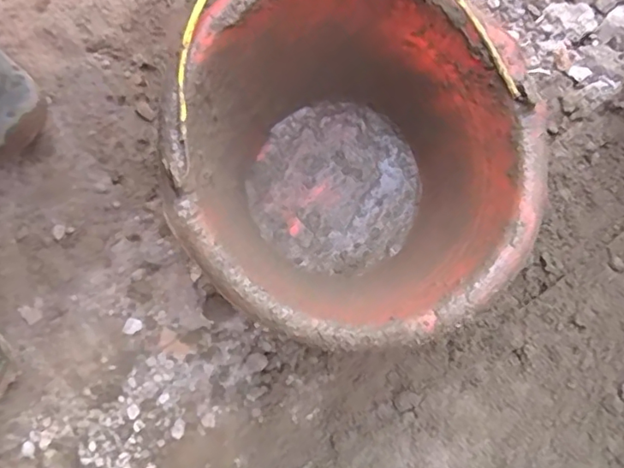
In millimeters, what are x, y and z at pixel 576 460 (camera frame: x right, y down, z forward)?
(241, 206, 519)

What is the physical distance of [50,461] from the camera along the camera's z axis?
52.1cm

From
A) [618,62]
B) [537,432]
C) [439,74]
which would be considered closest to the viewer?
[439,74]

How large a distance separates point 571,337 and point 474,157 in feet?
0.697

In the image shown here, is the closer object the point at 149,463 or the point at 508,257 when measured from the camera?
the point at 508,257

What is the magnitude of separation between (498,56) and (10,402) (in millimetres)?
524

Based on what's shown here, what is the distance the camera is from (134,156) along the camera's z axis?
0.549 metres

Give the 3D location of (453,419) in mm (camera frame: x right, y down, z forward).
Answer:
(129, 170, 520)

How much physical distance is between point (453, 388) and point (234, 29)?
1.233 feet

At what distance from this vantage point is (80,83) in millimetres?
548

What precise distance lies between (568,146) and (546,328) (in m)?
0.189

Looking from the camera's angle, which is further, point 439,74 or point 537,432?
point 537,432

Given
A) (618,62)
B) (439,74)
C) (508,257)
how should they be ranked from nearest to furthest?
(508,257), (439,74), (618,62)

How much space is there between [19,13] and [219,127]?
27.9 cm

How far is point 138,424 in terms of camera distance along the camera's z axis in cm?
53.4

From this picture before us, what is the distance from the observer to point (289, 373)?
0.547 metres

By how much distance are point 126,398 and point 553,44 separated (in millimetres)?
581

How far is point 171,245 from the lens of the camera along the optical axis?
56.0 centimetres

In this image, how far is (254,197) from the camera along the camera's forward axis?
56.4 cm

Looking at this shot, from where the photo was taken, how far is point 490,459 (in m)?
0.513

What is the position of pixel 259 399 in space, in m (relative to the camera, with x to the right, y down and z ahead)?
(-0.050, 0.157, 0.542)

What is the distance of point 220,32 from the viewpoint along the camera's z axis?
0.403m

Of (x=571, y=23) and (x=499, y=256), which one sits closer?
(x=499, y=256)
